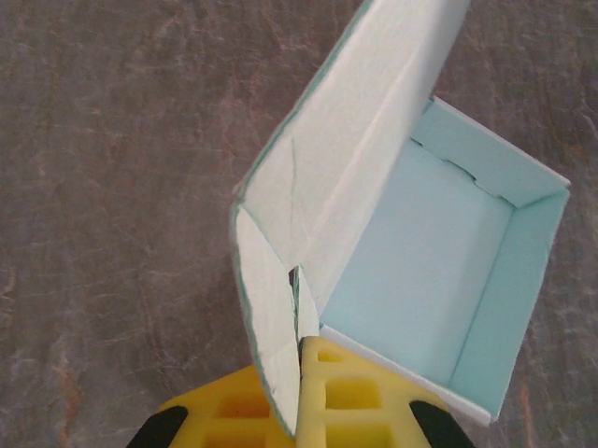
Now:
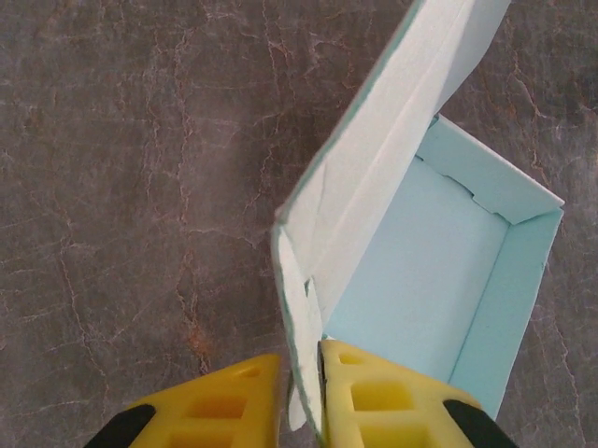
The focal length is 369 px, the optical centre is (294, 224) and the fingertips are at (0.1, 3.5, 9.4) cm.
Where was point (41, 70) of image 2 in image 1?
[127, 99]
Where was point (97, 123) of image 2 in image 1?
[177, 152]
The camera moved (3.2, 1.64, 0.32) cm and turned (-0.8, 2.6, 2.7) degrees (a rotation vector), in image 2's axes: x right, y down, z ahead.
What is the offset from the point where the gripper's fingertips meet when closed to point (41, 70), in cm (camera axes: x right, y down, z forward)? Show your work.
Match in image 1: (127, 99)
Lens distortion: small
Without the rotation = (127, 99) rotated by (0.8, -2.6, -2.7) degrees = (99, 99)
Parallax in x = 99 − 41 = 58 px
Pixels from centre = 99 − 294 = -195 px
Depth = (focal length × move right − pixels from centre × move ahead) / parallax = (369 × 3.2 − (-195) × 0.32) / 58 = (1180.8 − (-62.4)) / 58 = 1243.2 / 58 = 21.4 cm
Right of the camera ≈ -14.9 cm
Down from the camera ≈ -9.1 cm
From the fingertips = (right, down, depth) − fingertips = (-14.9, -9.1, 21.4) − (0.1, 3.5, 9.4) = (-15.0, -12.6, 12.0) cm
Between the fingers? no
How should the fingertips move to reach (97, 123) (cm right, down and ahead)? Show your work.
Match in image 1: (177, 152)
Lens distortion: small
Without the rotation = (177, 152) rotated by (0.8, -2.6, -2.7) degrees = (154, 152)
Parallax in x = 154 − 97 = 57 px
Pixels from centre = 154 − 294 = -140 px
Depth = (focal length × move right − pixels from centre × move ahead) / parallax = (369 × 3.2 − (-140) × 0.32) / 57 = (1180.8 − (-44.8)) / 57 = 1225.6 / 57 = 21.5 cm
Right of the camera = (x − centre x) × depth / focal length = (97 − 294) × 21.5 / 369 = -11.5 cm
Down from the camera = (y − centre y) × depth / focal length = (123 − 224) × 21.5 / 369 = -5.9 cm
From the fingertips = (right, down, depth) − fingertips = (-11.5, -5.9, 21.5) − (0.1, 3.5, 9.4) = (-11.6, -9.4, 12.1) cm
Between the fingers? no
